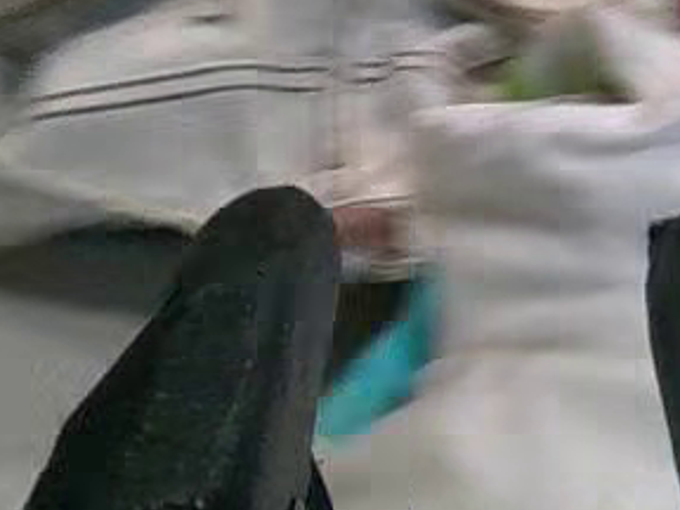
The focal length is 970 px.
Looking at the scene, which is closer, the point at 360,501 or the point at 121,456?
the point at 121,456

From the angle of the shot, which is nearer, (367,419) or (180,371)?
(180,371)

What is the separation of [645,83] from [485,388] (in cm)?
7.6

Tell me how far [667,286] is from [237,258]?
43 mm

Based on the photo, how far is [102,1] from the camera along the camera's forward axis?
305mm

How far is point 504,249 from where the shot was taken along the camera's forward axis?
0.184 metres

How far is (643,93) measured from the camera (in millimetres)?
194

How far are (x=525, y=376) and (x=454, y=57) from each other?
146 mm

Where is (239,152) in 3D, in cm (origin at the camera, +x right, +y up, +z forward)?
(-2.7, 2.8, 26.3)

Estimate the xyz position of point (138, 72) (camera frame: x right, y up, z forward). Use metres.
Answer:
(-0.058, 0.053, 0.277)

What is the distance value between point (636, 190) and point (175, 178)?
0.128 metres

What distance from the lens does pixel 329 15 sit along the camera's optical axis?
288 mm

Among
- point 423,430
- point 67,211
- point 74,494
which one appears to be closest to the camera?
point 74,494

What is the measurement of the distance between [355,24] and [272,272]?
0.716 ft

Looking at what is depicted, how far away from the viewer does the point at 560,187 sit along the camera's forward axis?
0.184m

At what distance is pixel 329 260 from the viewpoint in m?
0.096

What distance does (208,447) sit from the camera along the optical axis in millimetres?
65

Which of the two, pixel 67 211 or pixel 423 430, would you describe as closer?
pixel 423 430

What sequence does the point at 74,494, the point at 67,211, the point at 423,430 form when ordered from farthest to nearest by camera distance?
the point at 67,211 > the point at 423,430 > the point at 74,494

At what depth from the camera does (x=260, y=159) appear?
262mm

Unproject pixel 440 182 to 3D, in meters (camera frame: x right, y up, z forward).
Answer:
(0.020, 0.015, 0.194)

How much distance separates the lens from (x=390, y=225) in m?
0.213
